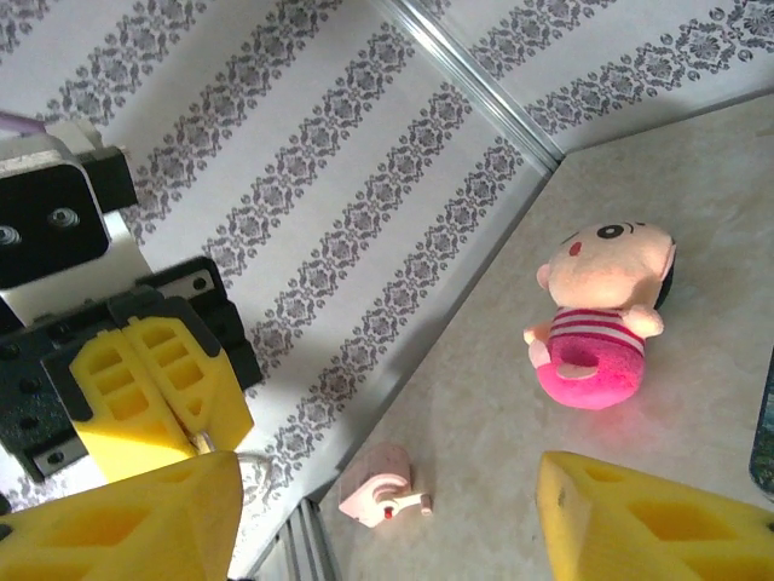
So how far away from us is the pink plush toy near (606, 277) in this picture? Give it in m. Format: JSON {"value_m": 0.402}
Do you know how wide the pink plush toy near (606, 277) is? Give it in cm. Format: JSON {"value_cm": 9.5}
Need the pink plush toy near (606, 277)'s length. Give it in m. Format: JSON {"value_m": 0.165}
